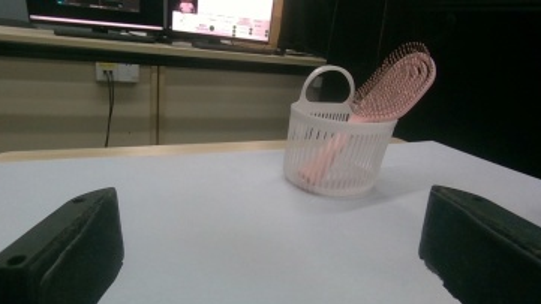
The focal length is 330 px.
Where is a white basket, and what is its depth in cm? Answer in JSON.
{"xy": [336, 147], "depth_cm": 35.8}
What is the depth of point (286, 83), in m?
1.75
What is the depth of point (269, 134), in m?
1.84
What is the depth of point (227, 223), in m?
0.31
